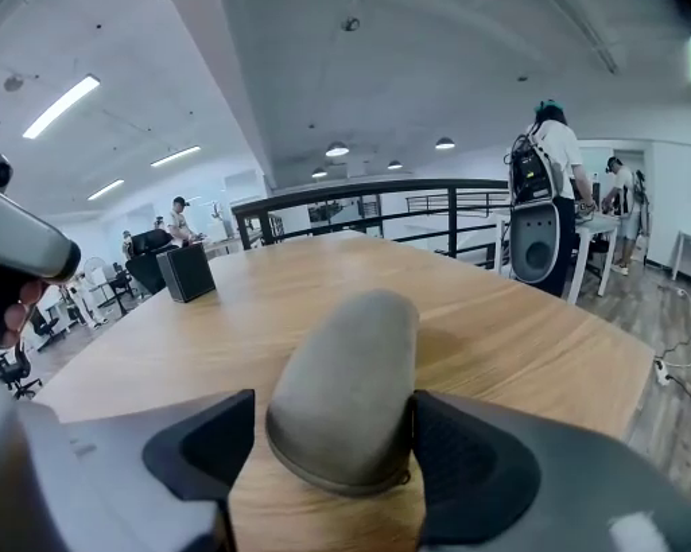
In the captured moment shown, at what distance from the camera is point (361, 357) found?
8.8 centimetres

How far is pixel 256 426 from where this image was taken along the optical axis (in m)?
0.11

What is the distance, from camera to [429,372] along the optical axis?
0.465ft

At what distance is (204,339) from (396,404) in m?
0.26

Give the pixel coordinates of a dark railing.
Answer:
(410, 197)

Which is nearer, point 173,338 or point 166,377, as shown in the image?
point 166,377

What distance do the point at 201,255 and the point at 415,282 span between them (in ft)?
1.49

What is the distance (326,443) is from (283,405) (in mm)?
24

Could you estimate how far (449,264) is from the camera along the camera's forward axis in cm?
37.8

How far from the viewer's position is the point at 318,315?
25.1cm

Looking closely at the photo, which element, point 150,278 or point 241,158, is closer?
point 150,278

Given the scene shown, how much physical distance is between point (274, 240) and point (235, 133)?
4.68 meters

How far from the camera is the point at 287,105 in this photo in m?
3.43

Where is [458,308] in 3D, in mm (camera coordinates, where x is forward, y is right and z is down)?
(222, 133, 37)

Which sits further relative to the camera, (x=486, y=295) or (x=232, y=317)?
(x=232, y=317)

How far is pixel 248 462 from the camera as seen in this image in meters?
0.08

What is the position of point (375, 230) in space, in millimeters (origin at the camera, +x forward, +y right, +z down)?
(8343, 1232, -1871)

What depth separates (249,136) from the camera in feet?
7.94
